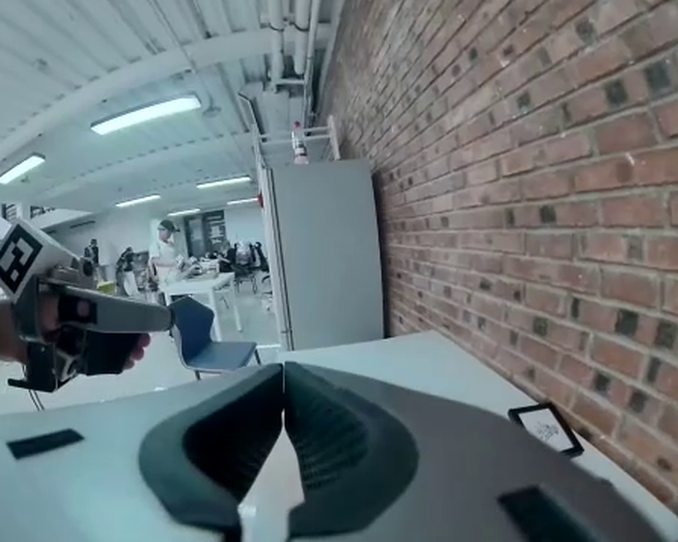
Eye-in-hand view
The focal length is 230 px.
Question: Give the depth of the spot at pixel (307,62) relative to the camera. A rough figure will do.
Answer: around 53 inches

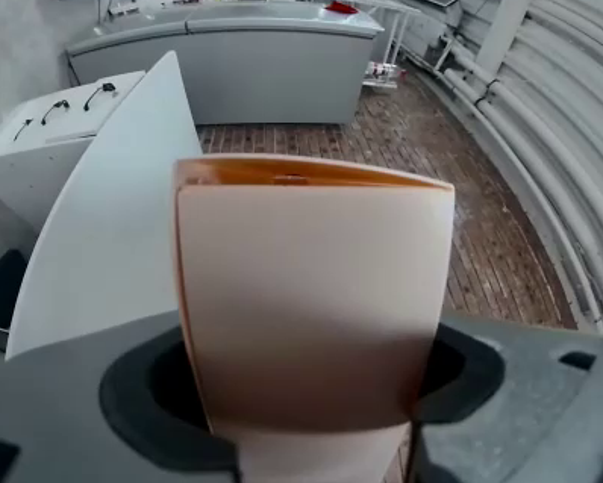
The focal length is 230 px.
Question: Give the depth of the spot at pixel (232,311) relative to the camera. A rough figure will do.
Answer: around 3 inches

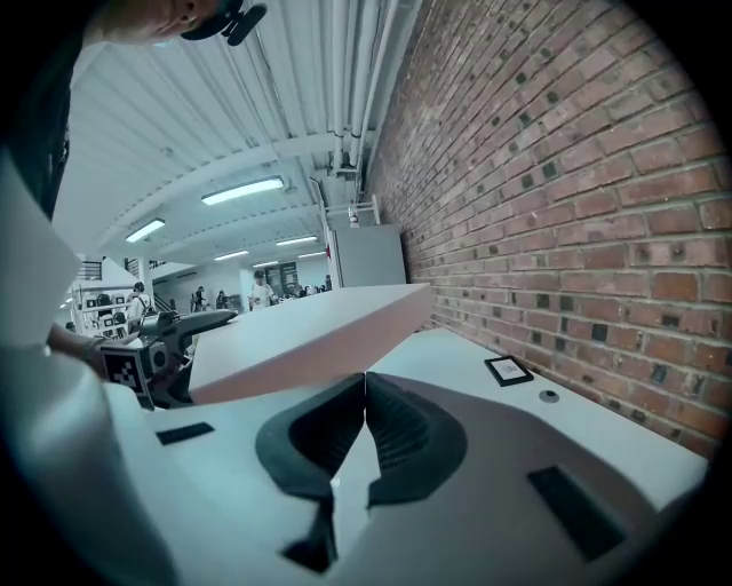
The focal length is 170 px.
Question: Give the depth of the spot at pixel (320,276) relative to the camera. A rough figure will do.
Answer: around 167 inches

